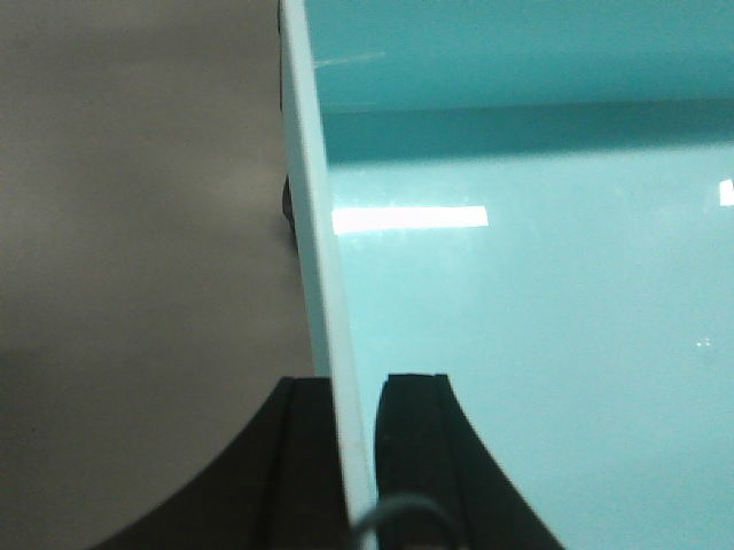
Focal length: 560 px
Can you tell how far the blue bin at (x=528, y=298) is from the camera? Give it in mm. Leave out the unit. 219
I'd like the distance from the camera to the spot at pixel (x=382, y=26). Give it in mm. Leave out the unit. 206
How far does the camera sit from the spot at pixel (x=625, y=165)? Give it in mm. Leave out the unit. 238
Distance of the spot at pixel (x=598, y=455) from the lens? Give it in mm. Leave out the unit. 212
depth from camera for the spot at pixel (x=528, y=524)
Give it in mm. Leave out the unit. 70
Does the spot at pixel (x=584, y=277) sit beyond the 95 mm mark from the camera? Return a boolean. True
